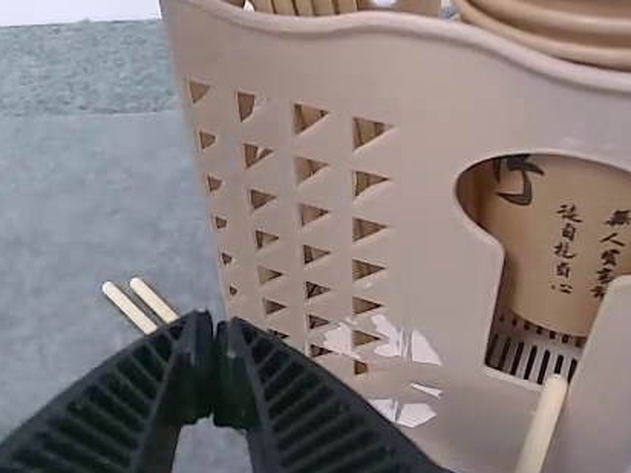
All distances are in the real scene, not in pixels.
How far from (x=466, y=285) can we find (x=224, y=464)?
121 millimetres

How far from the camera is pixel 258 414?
0.105m

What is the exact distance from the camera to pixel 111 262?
1.032ft

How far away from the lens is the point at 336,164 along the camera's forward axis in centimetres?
16.2

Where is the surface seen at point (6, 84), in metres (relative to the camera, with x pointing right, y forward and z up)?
(-0.196, 0.425, 0.096)

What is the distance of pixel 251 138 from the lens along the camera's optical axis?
0.170 metres

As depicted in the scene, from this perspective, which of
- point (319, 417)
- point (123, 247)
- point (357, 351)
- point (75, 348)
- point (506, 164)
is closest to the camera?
point (319, 417)

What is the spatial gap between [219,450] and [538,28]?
185mm

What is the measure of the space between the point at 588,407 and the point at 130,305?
185 mm

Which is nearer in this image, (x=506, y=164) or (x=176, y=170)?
(x=506, y=164)

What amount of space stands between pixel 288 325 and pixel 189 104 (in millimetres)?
82

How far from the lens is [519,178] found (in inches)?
5.99

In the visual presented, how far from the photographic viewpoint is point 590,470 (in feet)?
0.678

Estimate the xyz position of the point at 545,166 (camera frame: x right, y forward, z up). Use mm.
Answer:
(48, 146, 15)

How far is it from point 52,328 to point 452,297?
0.187 m

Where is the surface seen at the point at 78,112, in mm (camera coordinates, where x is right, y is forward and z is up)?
(-140, 399, 73)

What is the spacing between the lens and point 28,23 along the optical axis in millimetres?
485

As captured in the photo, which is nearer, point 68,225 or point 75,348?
point 75,348

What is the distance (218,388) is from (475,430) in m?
0.115

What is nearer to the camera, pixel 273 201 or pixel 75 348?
pixel 273 201

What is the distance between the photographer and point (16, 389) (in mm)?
271

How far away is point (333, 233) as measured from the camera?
0.181 metres

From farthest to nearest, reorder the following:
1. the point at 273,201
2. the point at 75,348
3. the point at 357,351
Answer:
the point at 75,348, the point at 357,351, the point at 273,201
